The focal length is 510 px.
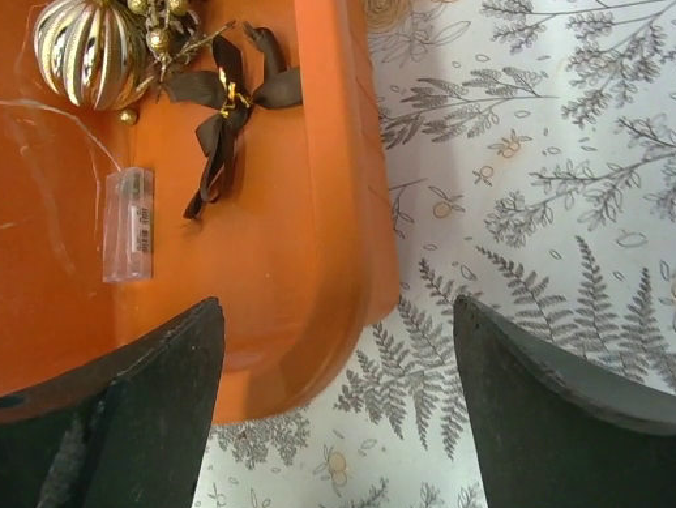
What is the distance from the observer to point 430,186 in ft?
0.836

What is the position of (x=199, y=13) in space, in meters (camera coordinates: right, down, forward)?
(-0.095, -0.164, 0.345)

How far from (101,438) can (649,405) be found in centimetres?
7.8

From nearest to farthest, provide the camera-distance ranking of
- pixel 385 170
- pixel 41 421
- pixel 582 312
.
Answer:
pixel 41 421
pixel 582 312
pixel 385 170

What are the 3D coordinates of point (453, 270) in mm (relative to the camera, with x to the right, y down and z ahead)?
(55, 8, 243)

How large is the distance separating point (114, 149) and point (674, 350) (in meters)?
0.370

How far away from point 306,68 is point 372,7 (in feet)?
0.483

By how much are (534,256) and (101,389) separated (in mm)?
190

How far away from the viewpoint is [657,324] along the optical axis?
0.197 metres

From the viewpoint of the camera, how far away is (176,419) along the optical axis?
10.5cm

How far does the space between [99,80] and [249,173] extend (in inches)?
4.77

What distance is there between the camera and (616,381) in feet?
0.278

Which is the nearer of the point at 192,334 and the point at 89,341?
the point at 192,334

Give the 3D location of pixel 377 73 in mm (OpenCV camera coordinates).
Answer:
(22, -99, 279)

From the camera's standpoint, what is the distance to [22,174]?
0.334 meters

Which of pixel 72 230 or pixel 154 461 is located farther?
pixel 72 230

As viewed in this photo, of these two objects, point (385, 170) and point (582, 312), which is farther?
point (385, 170)

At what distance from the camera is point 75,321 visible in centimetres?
33.6

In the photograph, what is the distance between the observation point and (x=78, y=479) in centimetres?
6.8

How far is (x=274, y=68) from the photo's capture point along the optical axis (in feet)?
0.965

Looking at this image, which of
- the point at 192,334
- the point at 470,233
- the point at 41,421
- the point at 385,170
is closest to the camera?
the point at 41,421

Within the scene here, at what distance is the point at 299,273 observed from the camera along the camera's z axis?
0.930 feet
